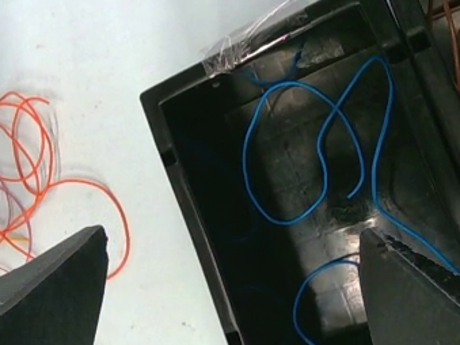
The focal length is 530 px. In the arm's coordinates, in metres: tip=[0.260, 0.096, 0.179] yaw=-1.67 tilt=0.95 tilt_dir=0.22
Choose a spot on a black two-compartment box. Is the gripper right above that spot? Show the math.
Black two-compartment box: pixel (209, 241)
Going straight down, the gripper lands at: (348, 206)
Offset right in the image ≈ -0.050 m
Offset up in the image ≈ -0.014 m
Image right, in the arm's axes = (cos(yaw), sin(yaw)) = (cos(-1.67), sin(-1.67)) = (-0.099, -0.995)
Image up, in the arm's axes = (-sin(yaw), cos(yaw)) = (0.995, -0.099)
Move = offset right × image right + offset up × image up = -0.050 × (-0.099, -0.995) + (-0.014) × (0.995, -0.099) = (-0.009, 0.051) m
Goal = tip + move = (0.260, 0.096) + (-0.009, 0.051) = (0.251, 0.147) m
Distance to move = √((-0.009)² + 0.051²) = 0.052 m
Lined up (within 0.02 m)? 0.052 ≥ 0.02, so no
